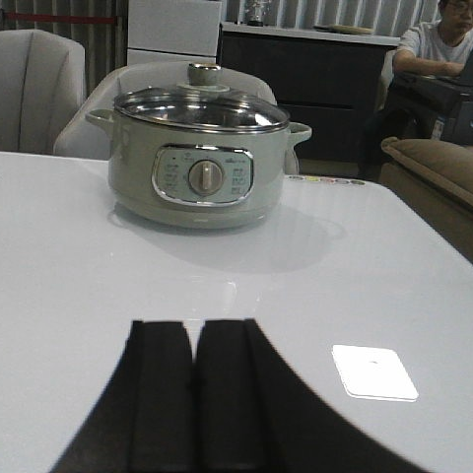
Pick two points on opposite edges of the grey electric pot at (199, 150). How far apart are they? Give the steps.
True span ≈ 25.1 cm
Edges: (115, 99), (274, 205)
Span in pixels = sqrt((274 - 115)^2 + (205 - 99)^2) = 191 px
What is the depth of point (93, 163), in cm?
86.2
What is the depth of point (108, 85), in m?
1.003
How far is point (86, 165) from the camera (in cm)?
85.3
